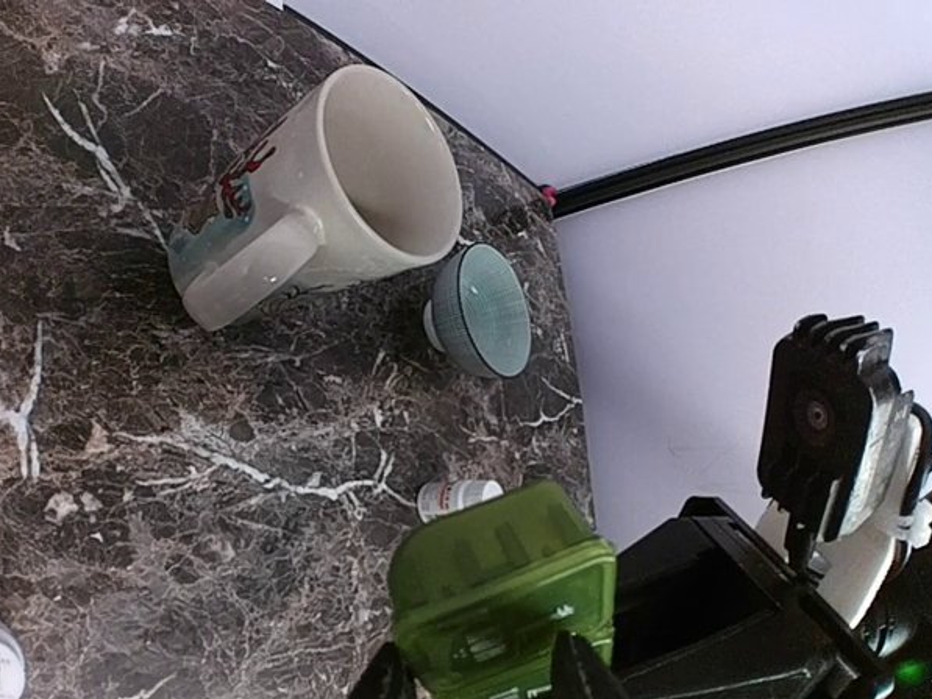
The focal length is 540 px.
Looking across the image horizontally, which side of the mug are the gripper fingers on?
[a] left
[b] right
b

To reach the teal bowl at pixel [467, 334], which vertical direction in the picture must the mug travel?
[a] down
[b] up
a

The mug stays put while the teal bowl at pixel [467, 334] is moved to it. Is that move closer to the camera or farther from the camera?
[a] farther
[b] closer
b

